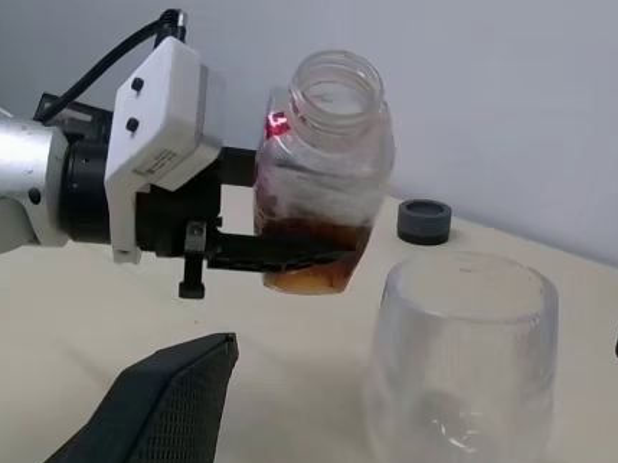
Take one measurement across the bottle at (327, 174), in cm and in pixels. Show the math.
Physical size: about 5.8 cm
Endpoints: (257, 158), (386, 188)
Size in the image = sqrt((386 - 257)^2 + (188 - 158)^2) = 132 px
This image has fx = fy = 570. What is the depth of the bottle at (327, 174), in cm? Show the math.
Depth = focal length * physical size / size in the image = 570 * 5.8 / 132 = 25.0 cm
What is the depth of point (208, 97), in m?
0.220
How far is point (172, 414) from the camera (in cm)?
7.4
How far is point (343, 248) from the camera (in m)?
0.283
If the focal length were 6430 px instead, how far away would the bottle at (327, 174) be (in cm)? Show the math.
Depth = focal length * physical size / size in the image = 6430 * 5.8 / 132 = 282.5 cm
